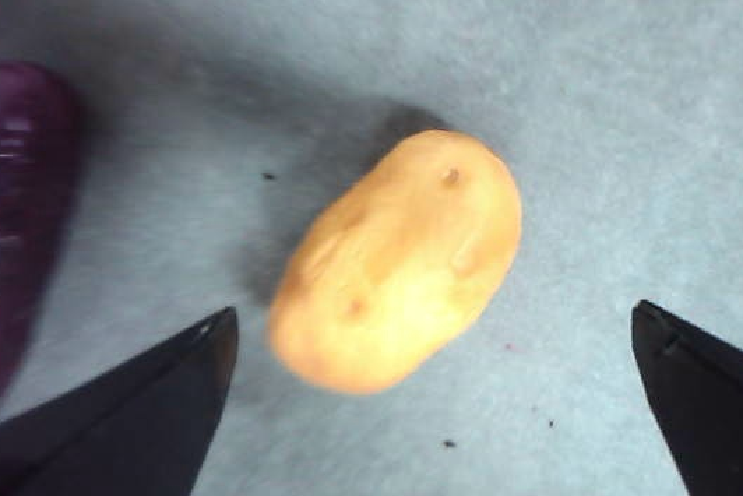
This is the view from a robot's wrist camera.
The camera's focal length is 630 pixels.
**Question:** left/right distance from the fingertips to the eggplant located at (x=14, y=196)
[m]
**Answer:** left by 0.135 m

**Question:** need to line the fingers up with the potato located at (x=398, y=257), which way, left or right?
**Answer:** left

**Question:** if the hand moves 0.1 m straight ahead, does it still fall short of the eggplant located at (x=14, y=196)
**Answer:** no

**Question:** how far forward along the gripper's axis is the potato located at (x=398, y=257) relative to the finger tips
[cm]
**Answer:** ~5.5 cm

